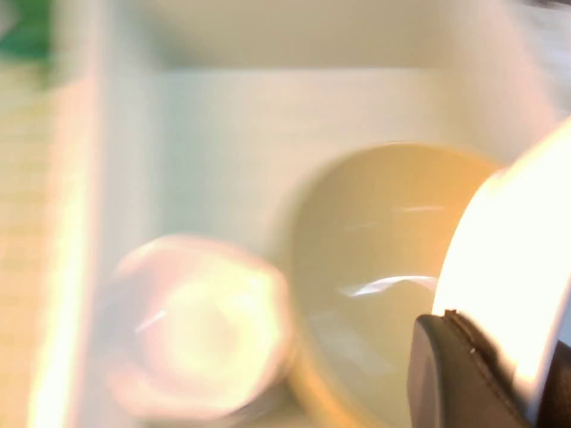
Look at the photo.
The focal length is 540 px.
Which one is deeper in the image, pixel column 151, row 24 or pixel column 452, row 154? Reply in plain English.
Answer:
Pixel column 151, row 24 is the farther one.
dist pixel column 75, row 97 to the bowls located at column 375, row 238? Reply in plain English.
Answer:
26.1 cm
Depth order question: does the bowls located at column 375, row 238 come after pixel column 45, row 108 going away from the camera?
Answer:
no
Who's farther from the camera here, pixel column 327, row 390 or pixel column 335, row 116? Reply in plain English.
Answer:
Pixel column 335, row 116 sits farther back.
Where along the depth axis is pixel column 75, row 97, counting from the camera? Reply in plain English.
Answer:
It's 42.8 cm away.
